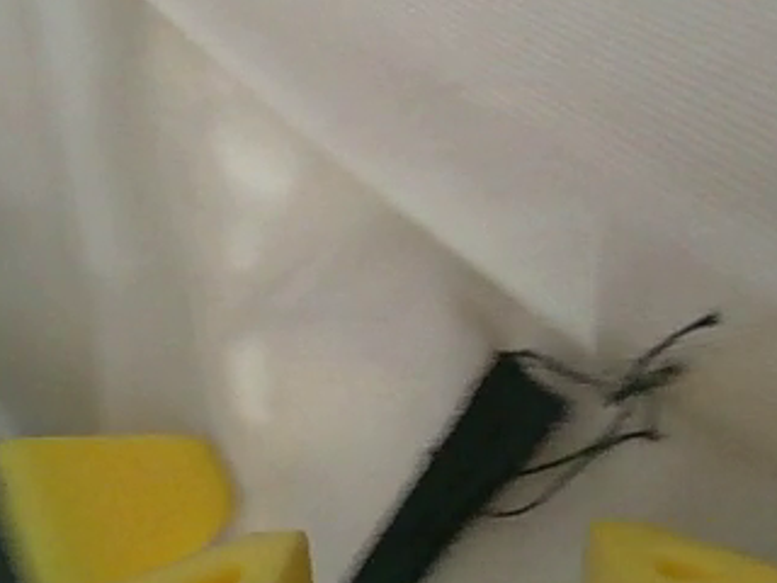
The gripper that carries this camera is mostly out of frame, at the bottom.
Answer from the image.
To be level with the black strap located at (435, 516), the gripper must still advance 38 millimetres.
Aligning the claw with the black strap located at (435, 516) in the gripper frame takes 1 millimetre left and 28 millimetres down.
